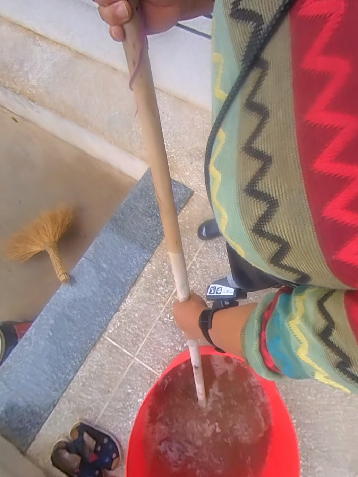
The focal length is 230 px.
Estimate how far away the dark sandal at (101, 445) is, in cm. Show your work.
Edge pixels: (70, 430), (120, 460)
Real span ≈ 22.7 cm
Span in pixels = √((120 − 70)² + (460 − 430)²) = 58 px
Distance from the camera = focal length × real span / span in pixels = 230 × 22.7 / 58 = 90.0 cm
